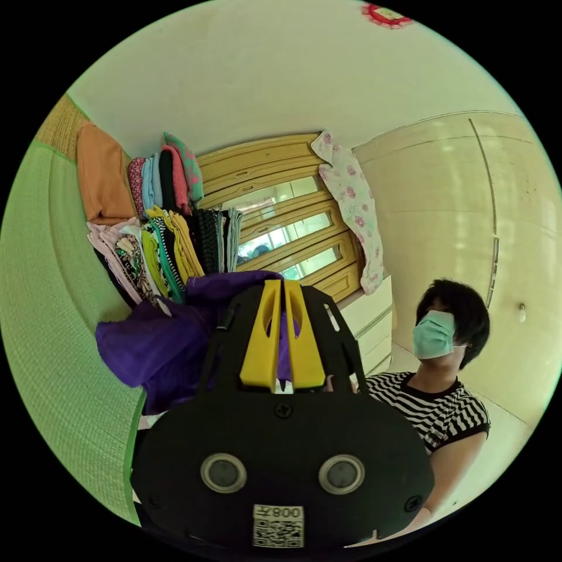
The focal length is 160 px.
Camera distance of the floral garment near (351,199)?
=> Approximately 144 centimeters
Camera distance of the spot at (373,348)?
=> Approximately 240 centimeters
Camera distance of the spot at (192,201)?
=> Approximately 82 centimeters
Camera distance of the spot at (254,225)?
=> Approximately 132 centimeters
Camera distance of the spot at (353,247)?
=> Approximately 170 centimeters
Camera distance of the spot at (215,163)?
=> Approximately 105 centimeters
